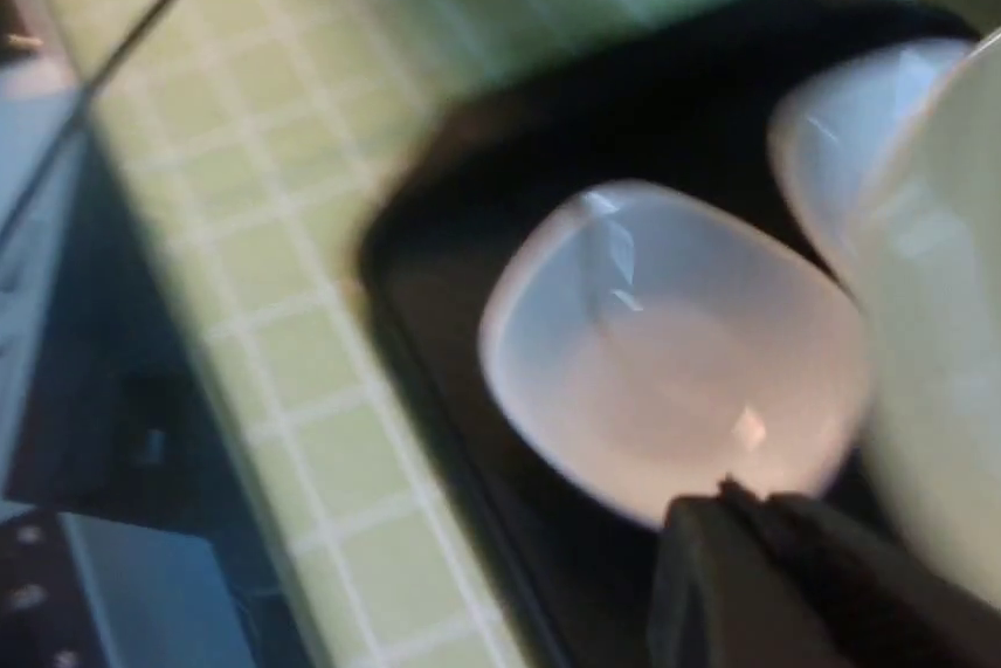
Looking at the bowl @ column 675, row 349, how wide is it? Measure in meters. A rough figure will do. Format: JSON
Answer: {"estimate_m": 0.14}
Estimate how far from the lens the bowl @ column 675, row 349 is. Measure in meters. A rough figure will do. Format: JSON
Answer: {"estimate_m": 0.41}
